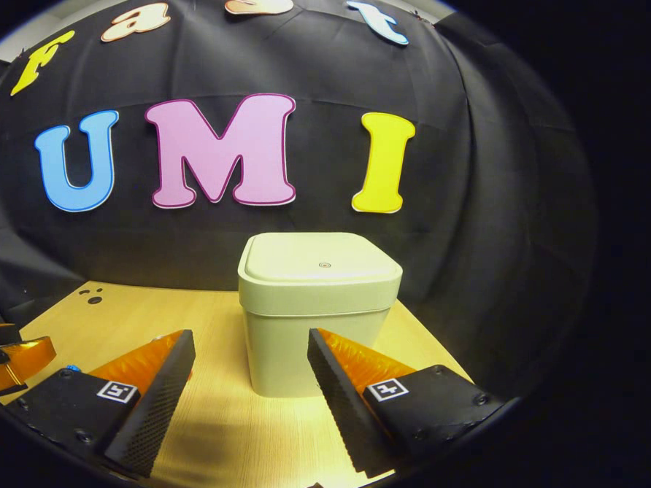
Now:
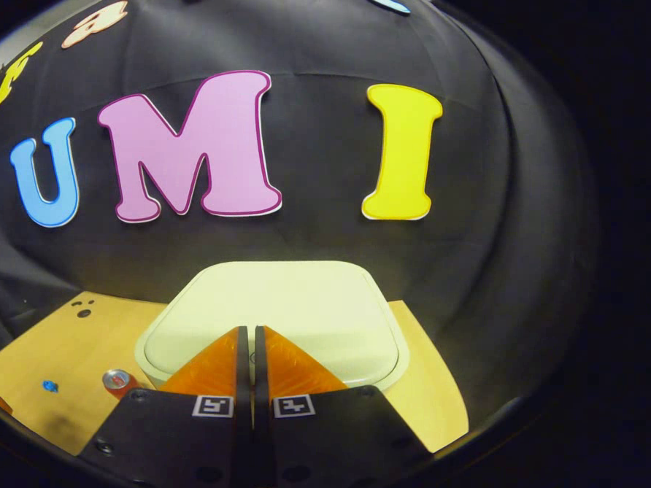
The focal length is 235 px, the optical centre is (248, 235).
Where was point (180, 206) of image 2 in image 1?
[214, 195]
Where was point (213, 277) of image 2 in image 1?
[266, 238]
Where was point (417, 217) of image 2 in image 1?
[392, 211]
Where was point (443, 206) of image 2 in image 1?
[412, 204]
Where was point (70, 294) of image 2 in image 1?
[75, 284]
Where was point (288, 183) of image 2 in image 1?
[299, 182]
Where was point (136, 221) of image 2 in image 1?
[172, 207]
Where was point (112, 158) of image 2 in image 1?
[155, 151]
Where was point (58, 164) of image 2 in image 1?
[94, 152]
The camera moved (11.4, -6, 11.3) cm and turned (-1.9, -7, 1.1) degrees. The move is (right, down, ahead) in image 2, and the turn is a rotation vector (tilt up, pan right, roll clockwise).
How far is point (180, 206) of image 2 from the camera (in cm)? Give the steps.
Match in image 1: (214, 195)
Lens distortion: small
Corrected for the turn = (214, 195) rotated by (1.9, 7, -1.1) degrees = (242, 188)
Shift in x = 242 - 180 = 62 px
Pixels from centre = 242 - 248 = -6 px
Depth = (focal length · move right - pixels from centre · move ahead) / shift = (235 · 11.4 - (-6) · 11.3) / 62 = (2679 - (-67.8)) / 62 = 2746.8 / 62 = 44.3 cm
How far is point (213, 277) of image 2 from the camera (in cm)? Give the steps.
Match in image 1: (266, 238)
Lens distortion: too large to triangulate
Depth by eye ≈ 27.0 cm
